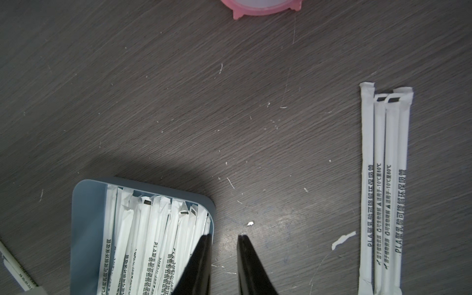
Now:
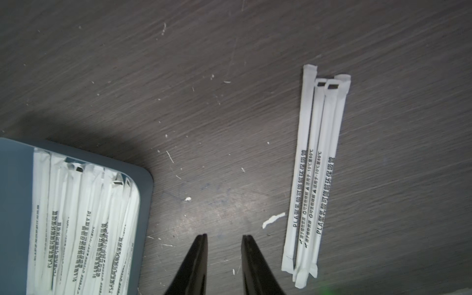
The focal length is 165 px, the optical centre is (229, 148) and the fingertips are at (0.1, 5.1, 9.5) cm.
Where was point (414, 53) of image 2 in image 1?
out of view
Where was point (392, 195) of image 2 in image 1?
out of view
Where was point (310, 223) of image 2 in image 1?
[388, 241]
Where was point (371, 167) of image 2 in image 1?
[449, 176]
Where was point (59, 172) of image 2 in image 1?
[127, 206]
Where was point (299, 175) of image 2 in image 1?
[368, 191]
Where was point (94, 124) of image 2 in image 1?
[159, 158]
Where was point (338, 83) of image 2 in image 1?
[400, 96]
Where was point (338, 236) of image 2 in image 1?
[421, 254]
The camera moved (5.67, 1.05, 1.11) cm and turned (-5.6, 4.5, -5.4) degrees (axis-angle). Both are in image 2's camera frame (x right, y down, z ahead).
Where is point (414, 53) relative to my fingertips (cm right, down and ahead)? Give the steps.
Match in image 1: out of view, so can't triangulate
Depth by eye ≈ 16.2 cm
Right of the camera ≈ 18.2 cm
Down from the camera ≈ -8.7 cm
From the fingertips = (right, down, depth) - fingertips = (18.2, -8.7, 16.2) - (0.1, 5.1, 9.5) = (18.1, -13.8, 6.7) cm
Between the fingers? no
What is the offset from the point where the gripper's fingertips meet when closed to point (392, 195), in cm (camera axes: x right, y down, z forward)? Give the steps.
Match in image 1: out of view, so can't triangulate
Depth by eye ≈ 18.7 cm
Right of the camera ≈ 18.5 cm
Down from the camera ≈ 4.9 cm
From the fingertips = (right, down, depth) - fingertips = (18.5, 4.9, 18.7) - (0.1, 5.1, 9.5) = (18.4, -0.2, 9.2) cm
Between the fingers? no
